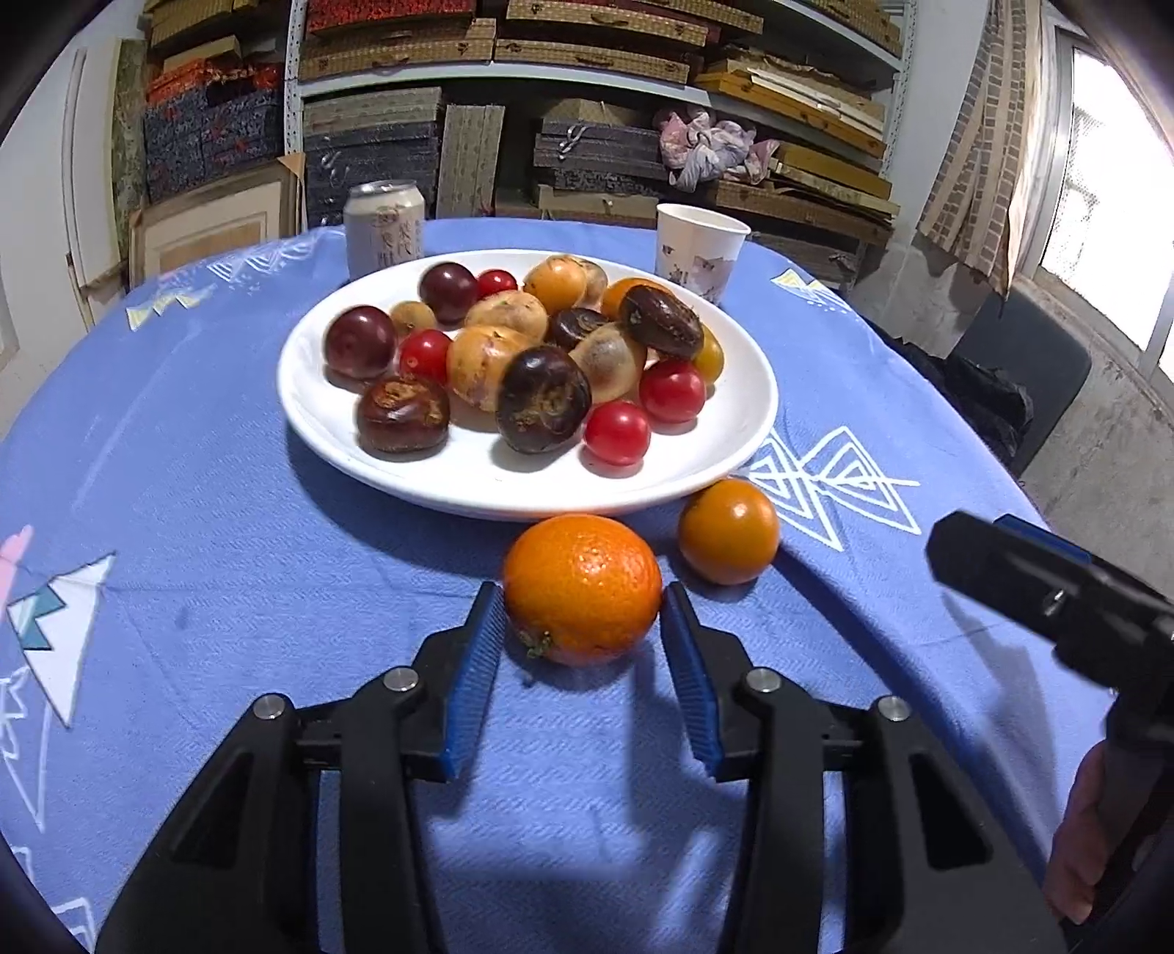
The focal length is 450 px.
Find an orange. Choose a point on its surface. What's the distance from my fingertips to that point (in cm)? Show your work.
Where the fingertips would meet: at (578, 600), depth ≈ 13.1 cm
Orange: at (582, 590), depth ≈ 11.1 cm
Forward = object depth − fingertip depth = 11.1 − 13.1 = -2.0 cm
Right of the fingertips ≈ 0.1 cm
Down from the fingertips ≈ -0.8 cm
Total distance = √(forward² + right² + down²) = √((-2.0)² + 0.1² + (-0.8)²) = 2.2 cm
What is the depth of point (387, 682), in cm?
7.5
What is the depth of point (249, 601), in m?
0.128
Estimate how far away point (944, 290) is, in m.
1.018
